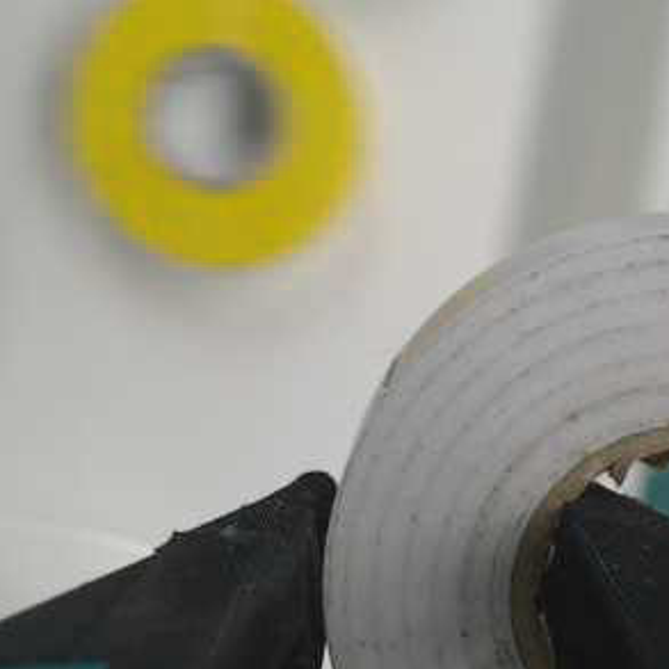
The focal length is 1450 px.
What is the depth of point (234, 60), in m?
0.371
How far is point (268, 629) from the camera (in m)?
0.121
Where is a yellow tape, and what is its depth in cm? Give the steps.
Location: (259, 220)
Edges: (90, 182), (340, 57)
Span in the image = √((340 - 90)² + (182 - 57)²) = 280 px
True span ≈ 7.2 cm
Depth = focal length · true span / span in the image = 1450 · 7.2 / 280 = 37.3 cm
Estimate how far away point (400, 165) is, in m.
0.392
